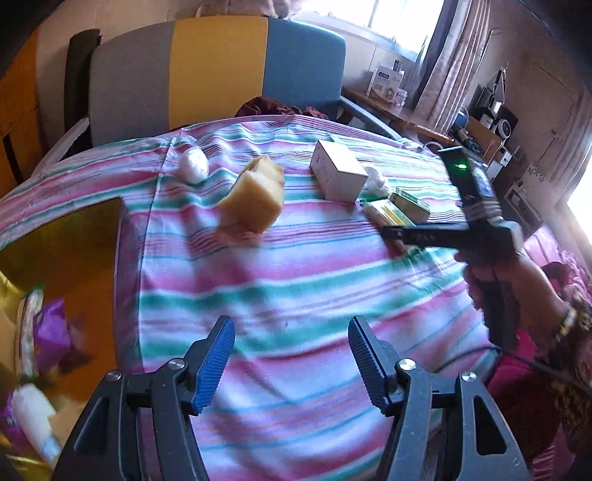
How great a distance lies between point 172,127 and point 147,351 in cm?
89.6

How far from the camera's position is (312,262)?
23.6 cm

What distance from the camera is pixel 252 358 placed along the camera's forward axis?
163mm

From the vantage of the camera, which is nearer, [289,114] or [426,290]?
[426,290]

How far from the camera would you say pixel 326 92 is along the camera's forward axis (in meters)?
0.810

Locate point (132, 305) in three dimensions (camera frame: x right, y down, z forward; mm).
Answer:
(-135, 40, 157)

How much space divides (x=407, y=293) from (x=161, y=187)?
33.8 cm

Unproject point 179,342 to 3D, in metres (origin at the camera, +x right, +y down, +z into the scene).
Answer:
(-0.090, 0.068, 0.160)

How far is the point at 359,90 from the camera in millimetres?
1065

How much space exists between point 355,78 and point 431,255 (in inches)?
52.29

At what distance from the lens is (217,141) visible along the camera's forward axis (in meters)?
0.332

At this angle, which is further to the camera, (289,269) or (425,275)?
(425,275)

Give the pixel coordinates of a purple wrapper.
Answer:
[51,333]

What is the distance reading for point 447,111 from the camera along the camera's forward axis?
1073mm

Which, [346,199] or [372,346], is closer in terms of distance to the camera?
[372,346]

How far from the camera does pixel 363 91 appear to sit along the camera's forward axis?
3.466ft

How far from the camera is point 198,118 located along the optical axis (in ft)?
2.388

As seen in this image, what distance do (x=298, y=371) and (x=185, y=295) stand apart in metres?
0.118
